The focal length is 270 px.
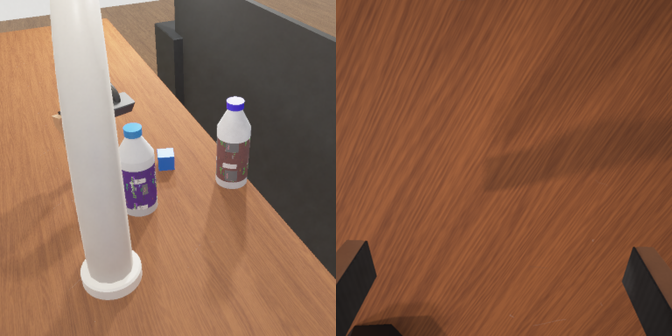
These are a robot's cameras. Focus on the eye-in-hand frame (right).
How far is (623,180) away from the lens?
15.9 cm

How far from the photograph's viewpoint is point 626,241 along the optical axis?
0.584 feet

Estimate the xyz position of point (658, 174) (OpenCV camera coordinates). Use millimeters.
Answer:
(92, 4, 161)

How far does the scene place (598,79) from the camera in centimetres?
13.4

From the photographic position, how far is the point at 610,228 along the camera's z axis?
0.564 ft

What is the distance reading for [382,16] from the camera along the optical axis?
4.36 inches

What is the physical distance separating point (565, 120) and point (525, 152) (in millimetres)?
26

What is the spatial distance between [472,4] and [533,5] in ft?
0.09

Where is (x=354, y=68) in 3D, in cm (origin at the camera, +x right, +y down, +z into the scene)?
(-6.4, -4.3, 11.7)

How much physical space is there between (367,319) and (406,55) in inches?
6.33

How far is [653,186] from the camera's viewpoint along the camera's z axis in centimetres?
16.4

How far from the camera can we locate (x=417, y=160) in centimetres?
13.6

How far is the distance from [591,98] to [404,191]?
4.22 inches

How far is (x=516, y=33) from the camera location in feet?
0.40

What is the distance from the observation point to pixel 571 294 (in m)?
0.19

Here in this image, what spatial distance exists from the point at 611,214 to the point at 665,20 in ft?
0.35

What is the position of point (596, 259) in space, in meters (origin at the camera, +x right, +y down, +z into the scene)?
(0.061, 0.061, 0.180)

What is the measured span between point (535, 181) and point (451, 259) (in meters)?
0.07
